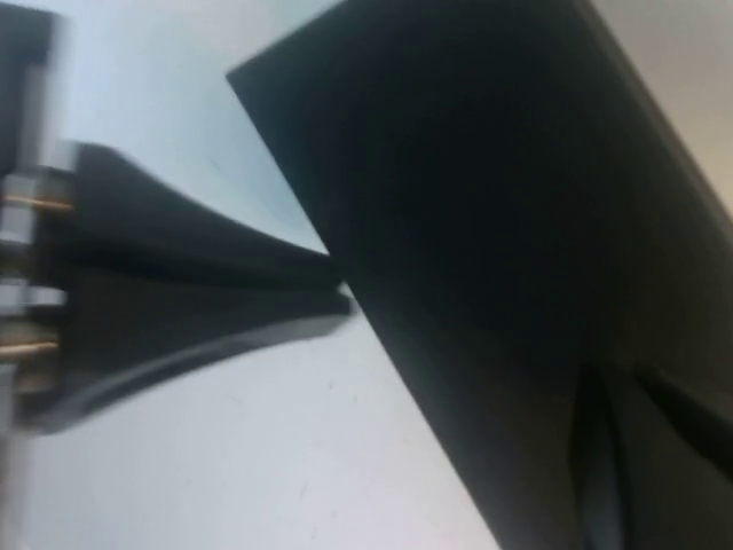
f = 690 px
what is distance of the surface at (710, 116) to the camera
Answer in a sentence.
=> The distance between the camera and the surface at (710, 116) comes out to 163mm.
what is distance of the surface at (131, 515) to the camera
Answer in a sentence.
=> The distance between the camera and the surface at (131, 515) comes out to 288mm.
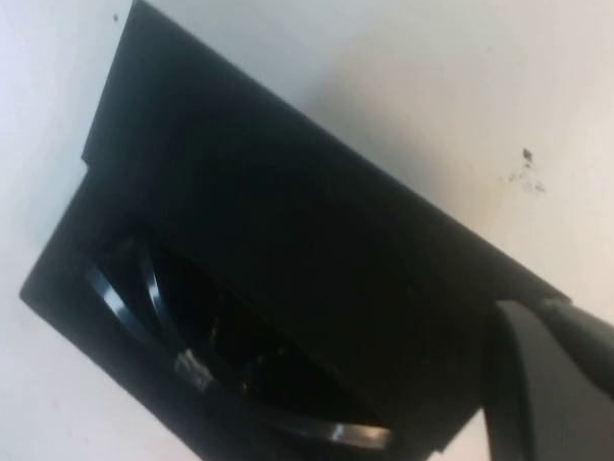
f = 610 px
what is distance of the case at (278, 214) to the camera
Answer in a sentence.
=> The distance between the camera and the case at (278, 214) comes out to 207mm.
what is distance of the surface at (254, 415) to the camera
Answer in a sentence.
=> The distance between the camera and the surface at (254, 415) comes out to 227mm.
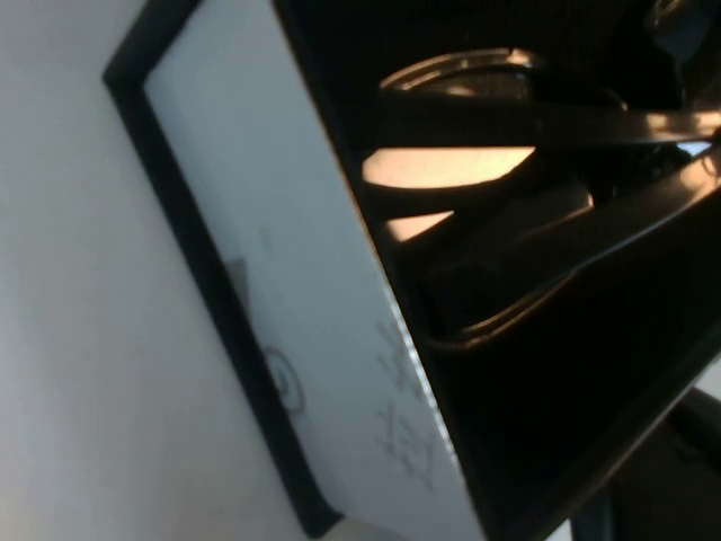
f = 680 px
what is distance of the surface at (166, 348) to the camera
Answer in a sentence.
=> The distance between the camera and the surface at (166, 348) comes out to 89mm.
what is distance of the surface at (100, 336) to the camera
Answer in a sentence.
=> The distance between the camera and the surface at (100, 336) comes out to 85mm.
